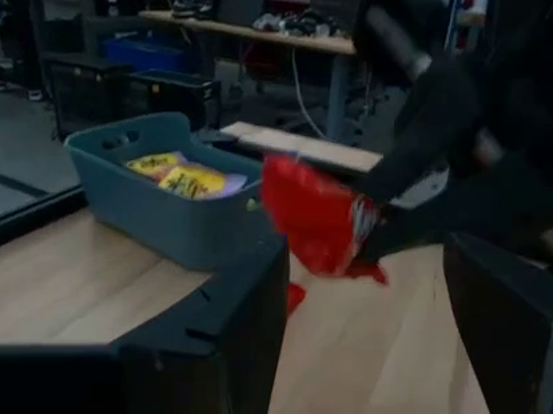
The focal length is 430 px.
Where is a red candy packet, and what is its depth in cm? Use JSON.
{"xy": [323, 215], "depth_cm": 12.7}
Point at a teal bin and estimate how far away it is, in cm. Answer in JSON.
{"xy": [202, 233], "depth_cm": 34.3}
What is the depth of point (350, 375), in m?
0.283
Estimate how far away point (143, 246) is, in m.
0.395
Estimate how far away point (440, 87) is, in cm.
16.3
